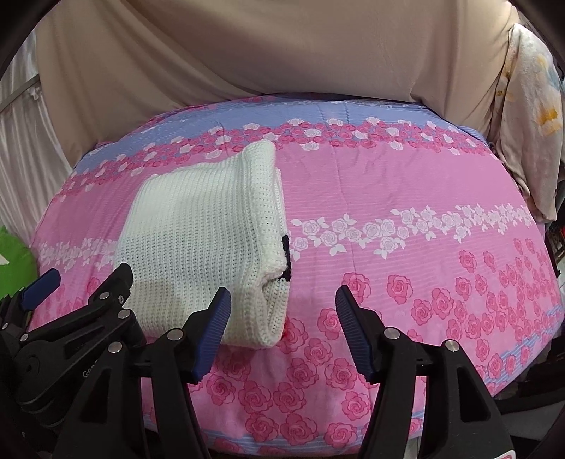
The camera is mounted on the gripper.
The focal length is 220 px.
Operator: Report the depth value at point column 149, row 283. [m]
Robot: Roughly 0.213 metres
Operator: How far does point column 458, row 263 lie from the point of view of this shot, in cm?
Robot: Roughly 24.7 centimetres
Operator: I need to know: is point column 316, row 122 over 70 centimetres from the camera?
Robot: No
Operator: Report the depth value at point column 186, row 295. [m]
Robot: Roughly 0.207 metres
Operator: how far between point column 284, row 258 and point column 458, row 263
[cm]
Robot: Roughly 26.2 centimetres
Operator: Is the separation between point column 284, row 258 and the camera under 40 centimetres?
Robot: Yes
